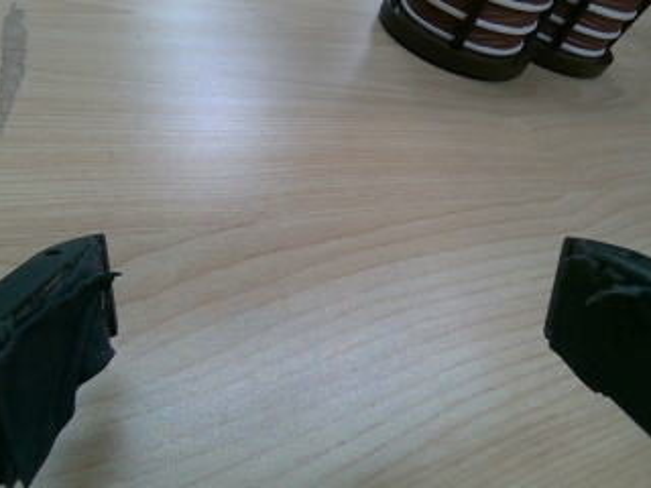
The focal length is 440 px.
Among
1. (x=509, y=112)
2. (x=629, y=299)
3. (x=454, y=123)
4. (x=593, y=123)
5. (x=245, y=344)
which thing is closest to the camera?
(x=629, y=299)

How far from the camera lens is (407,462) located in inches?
4.70

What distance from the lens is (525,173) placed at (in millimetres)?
233

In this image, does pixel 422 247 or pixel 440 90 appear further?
pixel 440 90

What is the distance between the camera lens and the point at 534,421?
0.460ft

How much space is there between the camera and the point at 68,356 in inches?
2.72

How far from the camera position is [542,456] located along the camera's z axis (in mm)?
134

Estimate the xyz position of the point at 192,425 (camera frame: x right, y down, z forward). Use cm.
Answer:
(-3.3, 4.5, 10.7)

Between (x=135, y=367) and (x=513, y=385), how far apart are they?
116mm

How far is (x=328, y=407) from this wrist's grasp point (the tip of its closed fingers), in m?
0.038

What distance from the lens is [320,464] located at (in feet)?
0.366

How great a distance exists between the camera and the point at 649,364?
0.073 m

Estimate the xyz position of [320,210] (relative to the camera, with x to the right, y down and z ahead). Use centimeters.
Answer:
(-0.2, -1.3, 17.0)

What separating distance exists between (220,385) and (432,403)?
0.062m

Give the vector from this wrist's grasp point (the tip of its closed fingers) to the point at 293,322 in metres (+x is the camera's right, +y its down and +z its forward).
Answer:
(-0.009, 0.016, 0.021)

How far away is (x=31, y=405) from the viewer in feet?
0.197

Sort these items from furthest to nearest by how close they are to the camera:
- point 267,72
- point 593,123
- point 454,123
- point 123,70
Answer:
point 593,123 → point 454,123 → point 267,72 → point 123,70

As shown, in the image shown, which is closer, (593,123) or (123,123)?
(123,123)

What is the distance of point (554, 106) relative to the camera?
29.8cm

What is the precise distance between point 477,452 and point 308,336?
0.187ft

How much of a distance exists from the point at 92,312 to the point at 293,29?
0.763 ft

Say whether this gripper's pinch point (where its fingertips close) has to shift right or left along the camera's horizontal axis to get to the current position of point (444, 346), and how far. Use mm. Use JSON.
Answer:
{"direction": "right", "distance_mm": 39}

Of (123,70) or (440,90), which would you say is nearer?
(123,70)

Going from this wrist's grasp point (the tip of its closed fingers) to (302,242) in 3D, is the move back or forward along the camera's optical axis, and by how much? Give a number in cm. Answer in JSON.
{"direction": "forward", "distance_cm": 4.3}

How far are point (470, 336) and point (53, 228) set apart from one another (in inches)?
5.49

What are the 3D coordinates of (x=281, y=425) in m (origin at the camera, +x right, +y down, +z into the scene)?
(-0.012, 0.048, 0.114)

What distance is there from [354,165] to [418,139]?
4.8cm
